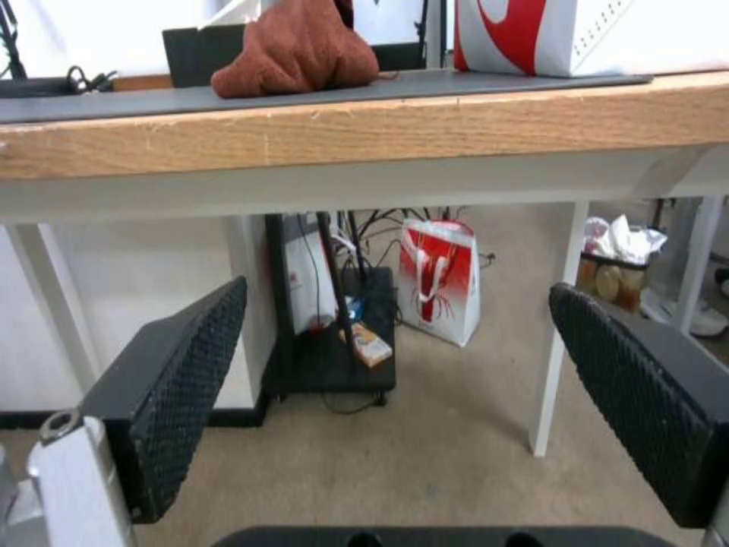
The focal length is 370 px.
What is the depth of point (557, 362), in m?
0.935
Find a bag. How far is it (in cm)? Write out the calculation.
Position in the image: (439, 293)
Opposite edges: (399, 280), (478, 284)
Size in pixels = √((478 - 399)² + (284 - 280)²) = 79 px
Real size ≈ 31.3 cm
Distance from the camera = focal length × real size / size in pixels = 370 × 31.3 / 79 = 146.6 cm
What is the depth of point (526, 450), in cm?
103.0
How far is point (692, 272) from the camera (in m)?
1.351
